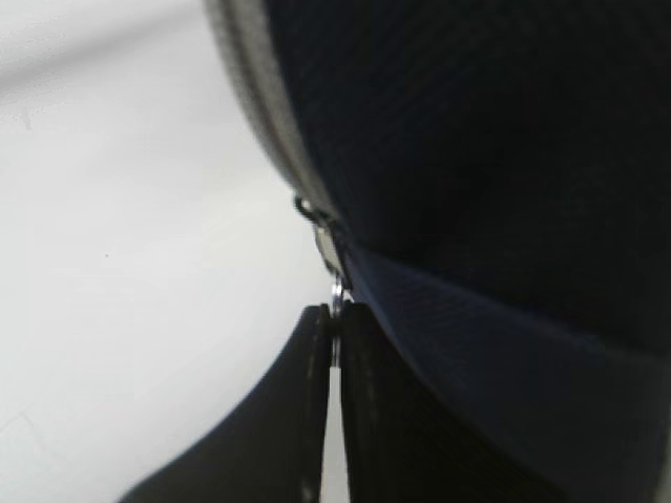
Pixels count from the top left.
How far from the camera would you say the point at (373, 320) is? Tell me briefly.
Relative to the camera, the point at (373, 320) sits at a depth of 0.108 meters.
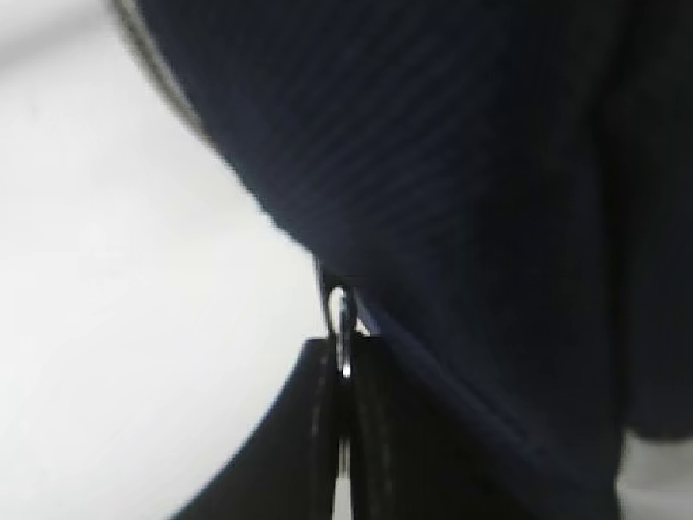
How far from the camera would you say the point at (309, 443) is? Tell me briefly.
Relative to the camera, the point at (309, 443) sits at a depth of 0.084 meters.
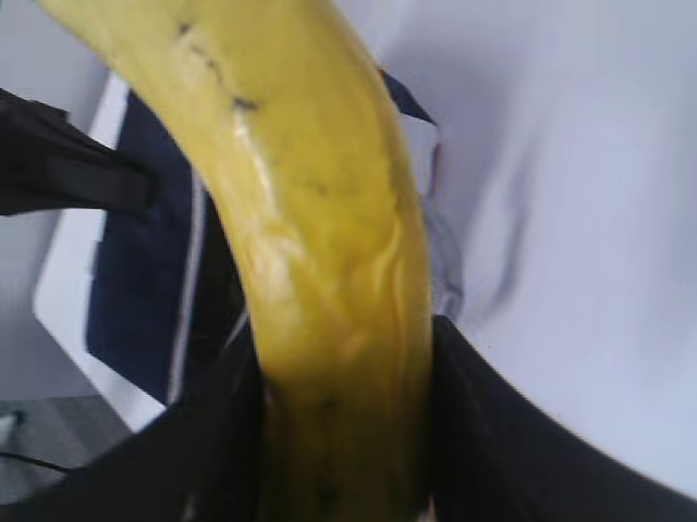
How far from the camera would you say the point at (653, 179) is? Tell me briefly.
Relative to the camera, the point at (653, 179) sits at a depth of 0.345 meters.
